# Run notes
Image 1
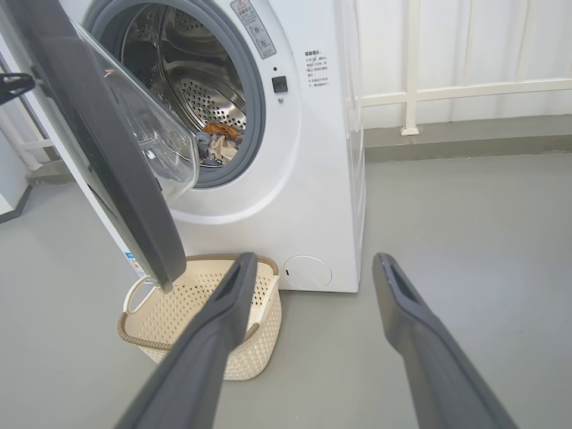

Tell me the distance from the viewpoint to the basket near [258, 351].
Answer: Around 485 millimetres.
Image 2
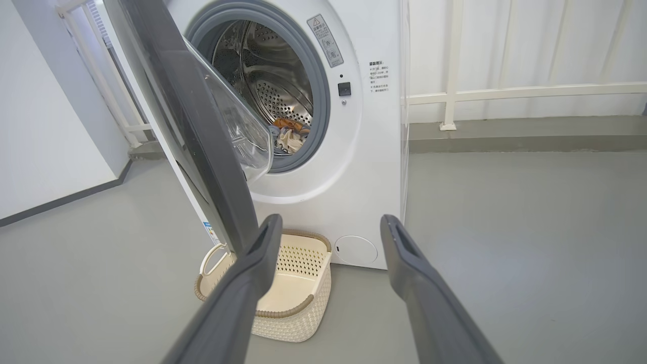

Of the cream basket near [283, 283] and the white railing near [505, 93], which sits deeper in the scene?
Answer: The white railing.
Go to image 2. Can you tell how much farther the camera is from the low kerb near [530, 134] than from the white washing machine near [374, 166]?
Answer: Around 530 millimetres.
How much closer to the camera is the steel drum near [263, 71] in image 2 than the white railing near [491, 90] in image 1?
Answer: 270 millimetres.
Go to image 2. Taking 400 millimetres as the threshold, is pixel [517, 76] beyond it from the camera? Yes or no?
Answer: Yes.
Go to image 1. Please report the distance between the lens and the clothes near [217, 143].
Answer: Around 601 millimetres.
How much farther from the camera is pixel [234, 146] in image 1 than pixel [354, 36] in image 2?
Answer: 245 millimetres.
